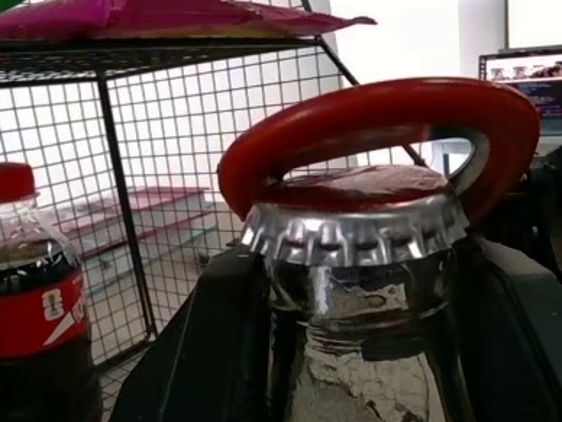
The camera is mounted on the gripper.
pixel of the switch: no switch in view
the crown cap at (354,231) observed depth: 8 cm
